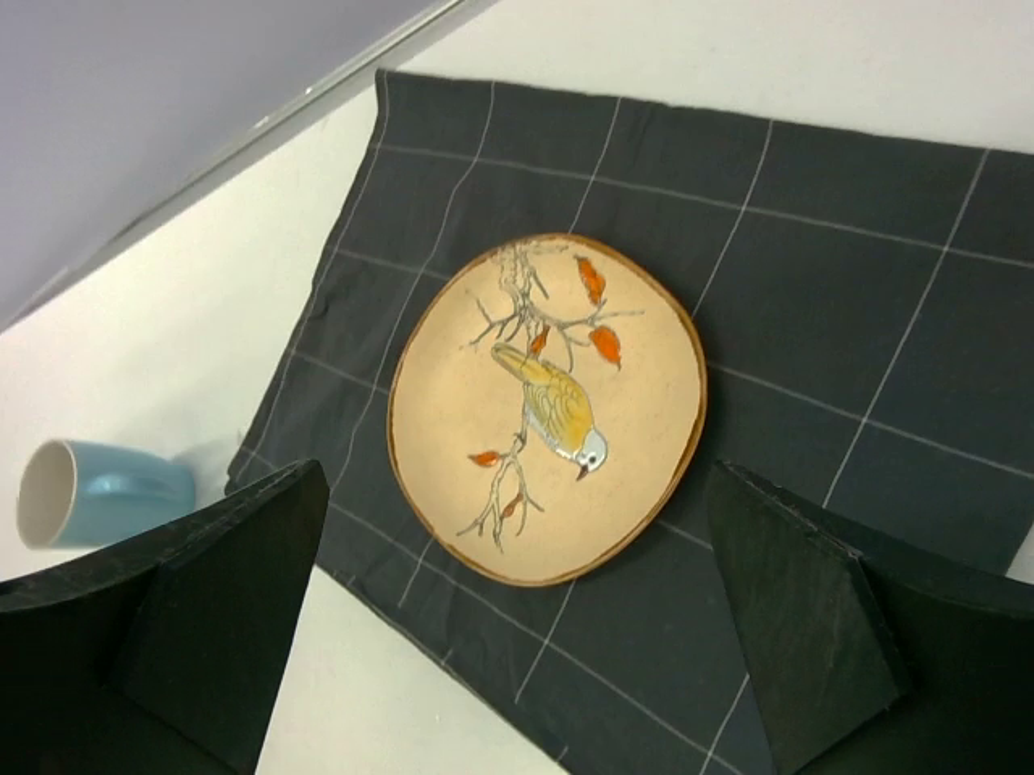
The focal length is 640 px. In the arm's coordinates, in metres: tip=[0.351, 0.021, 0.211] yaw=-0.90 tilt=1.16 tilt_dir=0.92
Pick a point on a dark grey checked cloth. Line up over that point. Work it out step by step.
Dark grey checked cloth: pixel (852, 270)
Spot straight below the gripper: (714, 510)
Error right in the picture ≈ 0.076 m
Error up in the picture ≈ 0.113 m
Picture right, in the arm's axes = (cos(yaw), sin(yaw)) = (cos(-0.90), sin(-0.90)) = (0.622, -0.783)
Picture up, in the arm's axes = (-sin(yaw), cos(yaw)) = (0.783, 0.622)
Move = error right × picture right + error up × picture up = 0.076 × (0.622, -0.783) + 0.113 × (0.783, 0.622) = (0.136, 0.011) m
Target = tip + move = (0.351, 0.021) + (0.136, 0.011) = (0.487, 0.032) m
Length of the move = √(0.136² + 0.011²) = 0.136 m
Already lined up (within 0.02 m)? 0.136 ≥ 0.02, so no
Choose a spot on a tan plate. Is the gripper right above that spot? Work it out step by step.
Tan plate: pixel (546, 407)
Spot straight below the gripper: (714, 510)
Error right in the picture ≈ -0.091 m
Error up in the picture ≈ 0.061 m
Picture right, in the arm's axes = (cos(yaw), sin(yaw)) = (cos(-0.90), sin(-0.90)) = (0.622, -0.783)
Picture up, in the arm's axes = (-sin(yaw), cos(yaw)) = (0.783, 0.622)
Move = error right × picture right + error up × picture up = -0.091 × (0.622, -0.783) + 0.061 × (0.783, 0.622) = (-0.009, 0.109) m
Target = tip + move = (0.351, 0.021) + (-0.009, 0.109) = (0.342, 0.130) m
Length of the move = √((-0.009)² + 0.109²) = 0.109 m
Lined up (within 0.02 m)? 0.109 ≥ 0.02, so no
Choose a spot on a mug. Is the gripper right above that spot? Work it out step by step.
Mug: pixel (88, 493)
Spot straight below the gripper: (714, 510)
Error right in the picture ≈ -0.412 m
Error up in the picture ≈ 0.017 m
Picture right, in the arm's axes = (cos(yaw), sin(yaw)) = (cos(-0.90), sin(-0.90)) = (0.622, -0.783)
Picture up, in the arm's axes = (-sin(yaw), cos(yaw)) = (0.783, 0.622)
Move = error right × picture right + error up × picture up = -0.412 × (0.622, -0.783) + 0.017 × (0.783, 0.622) = (-0.243, 0.333) m
Target = tip + move = (0.351, 0.021) + (-0.243, 0.333) = (0.108, 0.354) m
Length of the move = √((-0.243)² + 0.333²) = 0.412 m
Lined up (within 0.02 m)? 0.412 ≥ 0.02, so no
